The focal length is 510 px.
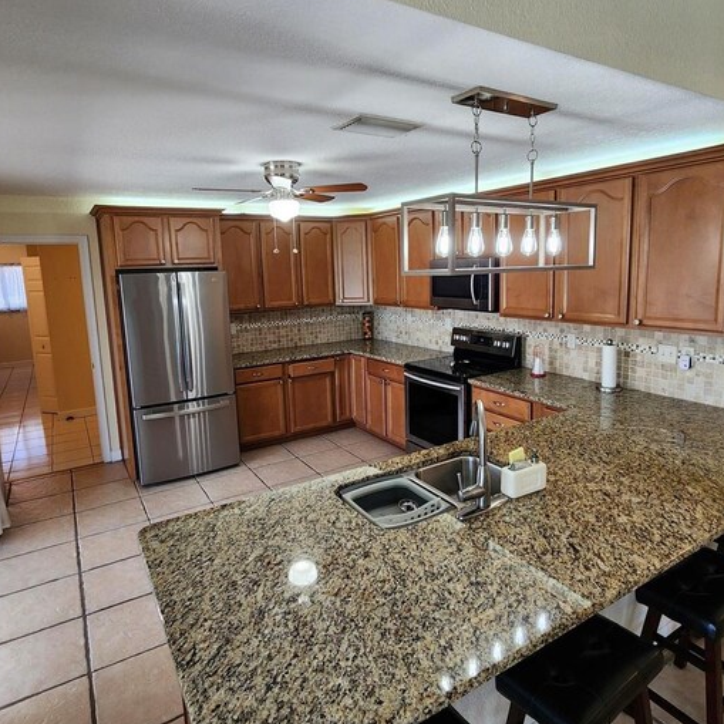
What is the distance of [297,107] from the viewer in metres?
2.01

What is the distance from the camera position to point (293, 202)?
294cm

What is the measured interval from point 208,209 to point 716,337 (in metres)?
3.75

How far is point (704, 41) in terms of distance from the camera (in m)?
1.84

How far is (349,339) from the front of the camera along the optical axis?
602cm

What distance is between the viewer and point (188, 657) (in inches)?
47.9

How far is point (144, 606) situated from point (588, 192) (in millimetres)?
3524

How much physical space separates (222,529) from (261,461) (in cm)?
305

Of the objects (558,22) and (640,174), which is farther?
(640,174)

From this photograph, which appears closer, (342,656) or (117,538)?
(342,656)

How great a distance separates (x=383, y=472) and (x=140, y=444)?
2814 millimetres

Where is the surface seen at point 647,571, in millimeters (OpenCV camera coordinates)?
(813, 593, 1447)

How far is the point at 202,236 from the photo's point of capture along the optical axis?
4.31 metres

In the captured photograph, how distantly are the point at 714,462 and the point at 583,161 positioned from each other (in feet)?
6.99

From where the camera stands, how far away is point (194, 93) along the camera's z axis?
1.84 meters

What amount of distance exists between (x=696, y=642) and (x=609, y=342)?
70.2 inches

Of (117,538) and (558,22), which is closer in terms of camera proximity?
(558,22)

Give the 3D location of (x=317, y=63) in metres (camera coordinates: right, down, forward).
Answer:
(-0.14, -0.95, 1.57)

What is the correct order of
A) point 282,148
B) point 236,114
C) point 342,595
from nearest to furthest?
point 342,595 → point 236,114 → point 282,148

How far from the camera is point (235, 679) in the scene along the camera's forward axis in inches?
44.7

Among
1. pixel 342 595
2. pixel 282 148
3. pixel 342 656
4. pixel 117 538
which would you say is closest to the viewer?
pixel 342 656

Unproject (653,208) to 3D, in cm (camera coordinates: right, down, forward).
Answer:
(164, -86, 277)

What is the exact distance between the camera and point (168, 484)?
4.36 meters
